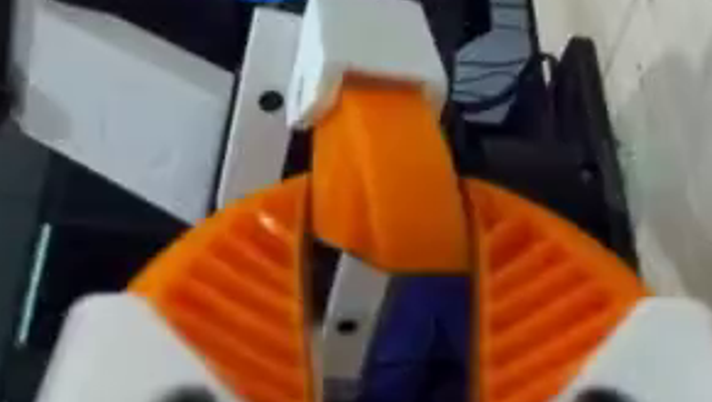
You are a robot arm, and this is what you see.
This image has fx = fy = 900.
Give the depth of pixel (50, 238) relative to the camera.
(A) 1862 mm
(B) 4026 mm
-> (B)
Compare the depth of pixel (123, 64) and pixel (30, 175); which is closer to the camera?
(A) pixel (123, 64)
(B) pixel (30, 175)
-> (A)
Which is farther away in this picture, pixel (546, 45) or pixel (656, 148)?
(A) pixel (656, 148)
(B) pixel (546, 45)
-> (B)
please estimate depth for pixel (659, 20)
(A) 4215 mm
(B) 891 mm
(C) 410 mm
(D) 1938 mm
-> (C)
How far into the scene is pixel (101, 64), counting from the camera?
(A) 310 mm
(B) 147 mm
-> (A)
